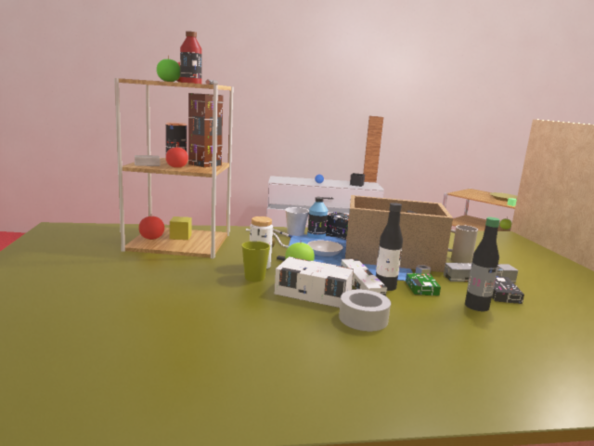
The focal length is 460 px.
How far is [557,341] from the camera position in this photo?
1.007m

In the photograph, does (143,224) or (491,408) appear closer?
(491,408)

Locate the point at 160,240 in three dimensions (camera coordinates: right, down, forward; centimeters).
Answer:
(-43.9, 5.5, 145.9)

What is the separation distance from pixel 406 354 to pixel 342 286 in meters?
0.231

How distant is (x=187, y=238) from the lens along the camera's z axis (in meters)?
1.475

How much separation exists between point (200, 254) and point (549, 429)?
973 mm

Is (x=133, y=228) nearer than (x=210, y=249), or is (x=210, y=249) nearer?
(x=210, y=249)

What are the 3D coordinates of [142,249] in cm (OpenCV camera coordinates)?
(-46.6, 8.0, 137.3)

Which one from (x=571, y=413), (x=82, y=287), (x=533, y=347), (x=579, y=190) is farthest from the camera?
(x=579, y=190)

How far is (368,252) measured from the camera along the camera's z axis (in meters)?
1.386

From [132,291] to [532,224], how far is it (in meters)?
1.489

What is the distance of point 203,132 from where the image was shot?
1.364 meters

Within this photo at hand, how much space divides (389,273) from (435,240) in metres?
0.238

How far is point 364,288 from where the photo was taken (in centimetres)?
115.5

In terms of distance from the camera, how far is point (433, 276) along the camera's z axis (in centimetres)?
134.1

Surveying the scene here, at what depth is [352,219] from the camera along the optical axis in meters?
1.366

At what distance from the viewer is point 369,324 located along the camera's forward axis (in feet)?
3.257
